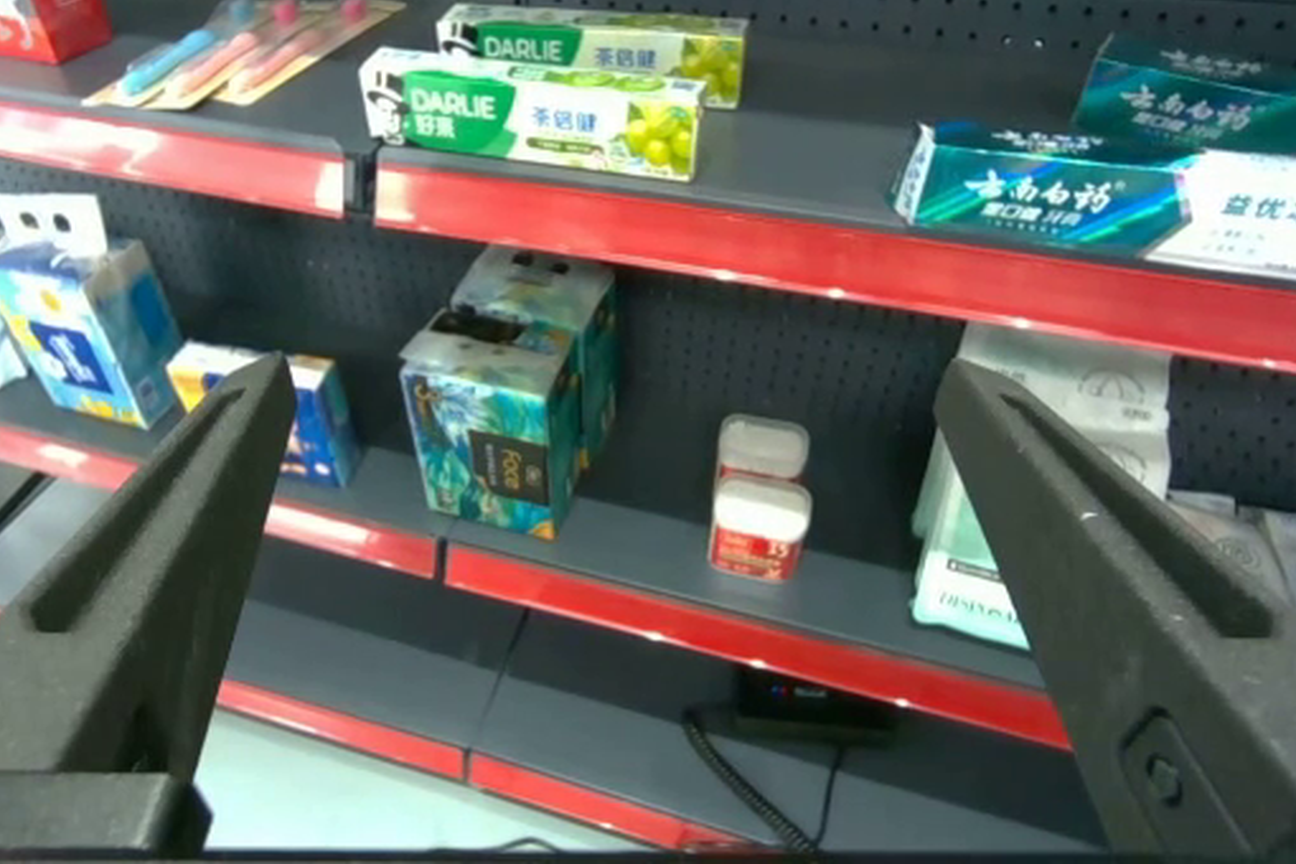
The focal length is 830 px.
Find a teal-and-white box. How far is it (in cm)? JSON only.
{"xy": [82, 303], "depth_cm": 76.8}
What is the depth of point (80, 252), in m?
0.790
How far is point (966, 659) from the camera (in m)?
0.697
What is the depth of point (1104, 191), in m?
0.424
